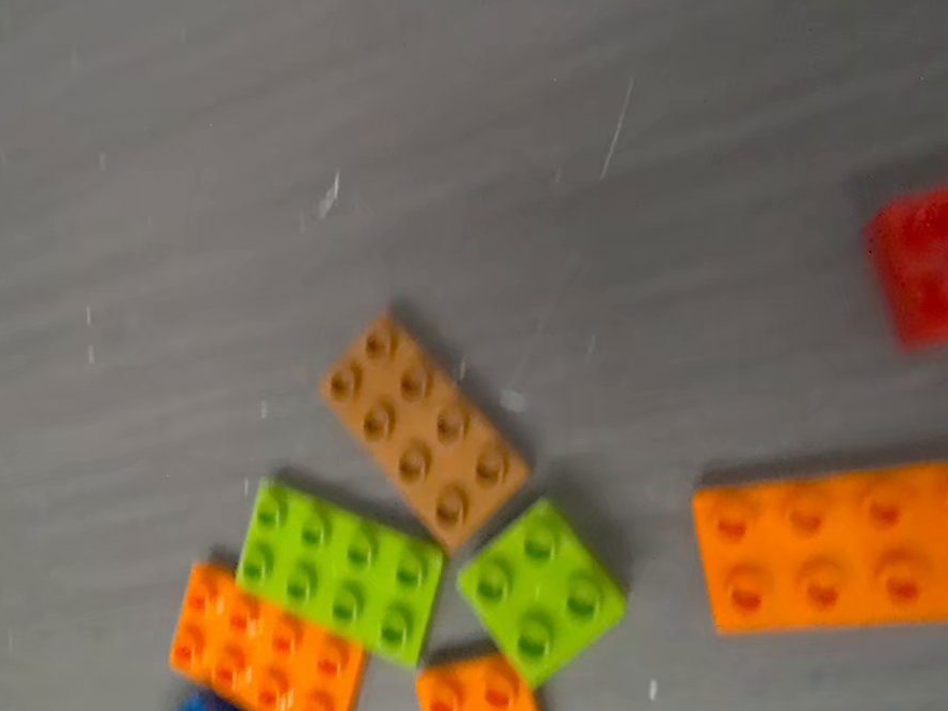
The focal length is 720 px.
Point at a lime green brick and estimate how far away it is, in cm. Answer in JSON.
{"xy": [347, 571], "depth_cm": 22.4}
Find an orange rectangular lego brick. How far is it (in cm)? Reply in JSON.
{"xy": [397, 401], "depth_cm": 22.3}
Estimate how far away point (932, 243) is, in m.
0.17
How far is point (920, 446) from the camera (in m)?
0.18
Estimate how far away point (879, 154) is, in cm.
19.0
